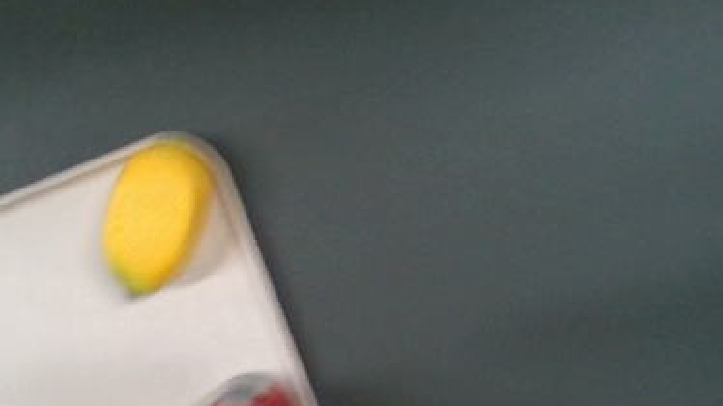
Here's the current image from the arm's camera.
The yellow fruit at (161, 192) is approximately 4.8 cm in width.
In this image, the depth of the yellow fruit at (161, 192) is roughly 37.4 cm.
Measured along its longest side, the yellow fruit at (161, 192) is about 8.3 cm.
